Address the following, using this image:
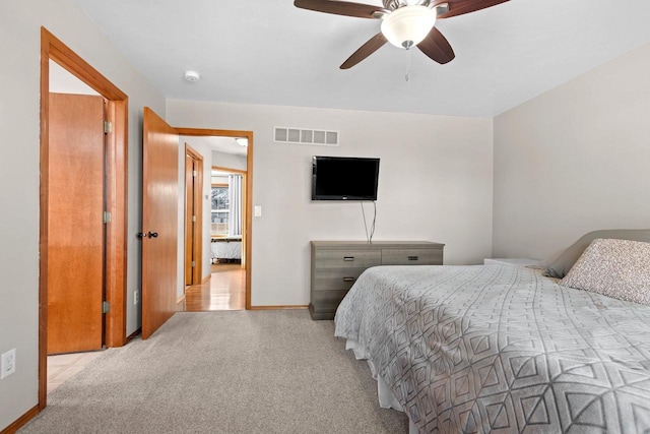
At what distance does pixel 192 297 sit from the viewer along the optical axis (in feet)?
13.6

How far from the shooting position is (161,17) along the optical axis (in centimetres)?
203

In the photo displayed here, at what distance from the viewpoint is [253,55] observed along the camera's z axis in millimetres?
2490

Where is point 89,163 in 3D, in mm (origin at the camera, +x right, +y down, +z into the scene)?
(-1836, -420, 2400)

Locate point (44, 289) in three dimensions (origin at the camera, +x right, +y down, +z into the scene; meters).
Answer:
(-1.56, 0.40, 1.70)

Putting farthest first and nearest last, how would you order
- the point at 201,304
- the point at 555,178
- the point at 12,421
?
the point at 201,304
the point at 555,178
the point at 12,421

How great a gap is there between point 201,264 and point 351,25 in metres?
4.17

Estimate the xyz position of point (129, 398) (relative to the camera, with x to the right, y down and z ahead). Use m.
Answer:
(-1.15, 1.07, 1.81)

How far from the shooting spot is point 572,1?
5.97 feet

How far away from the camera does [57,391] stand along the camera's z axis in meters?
1.87

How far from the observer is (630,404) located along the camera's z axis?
0.66 meters

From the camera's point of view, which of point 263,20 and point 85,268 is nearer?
point 263,20

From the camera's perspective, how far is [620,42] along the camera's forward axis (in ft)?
7.42

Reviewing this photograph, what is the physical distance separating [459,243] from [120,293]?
3.75 m

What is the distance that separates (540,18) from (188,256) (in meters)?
4.74

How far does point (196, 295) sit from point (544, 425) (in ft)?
13.9

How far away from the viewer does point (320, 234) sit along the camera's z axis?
147 inches

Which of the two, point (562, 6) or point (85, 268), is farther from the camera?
point (85, 268)

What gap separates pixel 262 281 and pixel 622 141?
359 cm

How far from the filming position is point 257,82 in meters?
3.00

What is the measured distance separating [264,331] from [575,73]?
3.68 m

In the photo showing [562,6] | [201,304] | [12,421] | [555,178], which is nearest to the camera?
[12,421]

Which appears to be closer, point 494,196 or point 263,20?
point 263,20
